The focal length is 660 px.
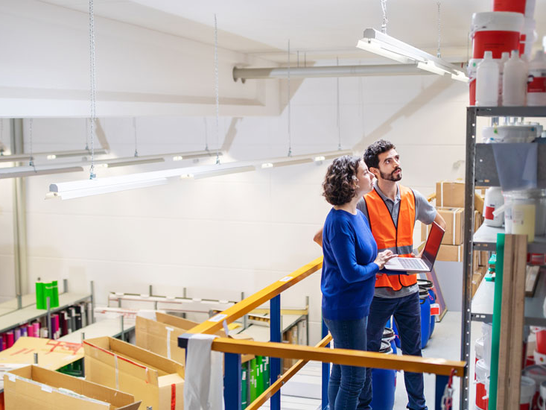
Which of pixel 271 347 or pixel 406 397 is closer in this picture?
pixel 271 347

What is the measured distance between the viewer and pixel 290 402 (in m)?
5.40

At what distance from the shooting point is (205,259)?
32.2 ft

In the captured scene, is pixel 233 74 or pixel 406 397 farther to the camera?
pixel 233 74

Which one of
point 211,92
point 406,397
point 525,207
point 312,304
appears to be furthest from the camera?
point 312,304

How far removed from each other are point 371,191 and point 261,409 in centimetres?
242

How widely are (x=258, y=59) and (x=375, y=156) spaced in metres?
5.30

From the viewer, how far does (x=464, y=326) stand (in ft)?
9.13

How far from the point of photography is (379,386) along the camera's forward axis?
4.20m

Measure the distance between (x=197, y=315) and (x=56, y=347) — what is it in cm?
233

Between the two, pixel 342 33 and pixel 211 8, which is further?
pixel 342 33

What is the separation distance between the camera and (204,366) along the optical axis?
289 centimetres

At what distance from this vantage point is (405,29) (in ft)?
21.2

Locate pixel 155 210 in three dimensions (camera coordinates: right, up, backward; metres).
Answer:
(-1.78, -0.08, -9.97)

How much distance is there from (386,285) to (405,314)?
269mm

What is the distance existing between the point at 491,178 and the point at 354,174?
82 cm

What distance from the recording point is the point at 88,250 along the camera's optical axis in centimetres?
1032

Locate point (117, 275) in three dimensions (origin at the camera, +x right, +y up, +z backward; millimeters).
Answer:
(-2407, -1089, -10217)

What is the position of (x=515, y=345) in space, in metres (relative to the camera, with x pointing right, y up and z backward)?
(0.98, -0.57, -2.64)

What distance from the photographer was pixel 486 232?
117 inches

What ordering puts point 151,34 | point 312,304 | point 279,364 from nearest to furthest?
point 279,364 → point 151,34 → point 312,304

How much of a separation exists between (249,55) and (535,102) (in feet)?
20.8

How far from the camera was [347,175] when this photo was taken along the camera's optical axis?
333cm
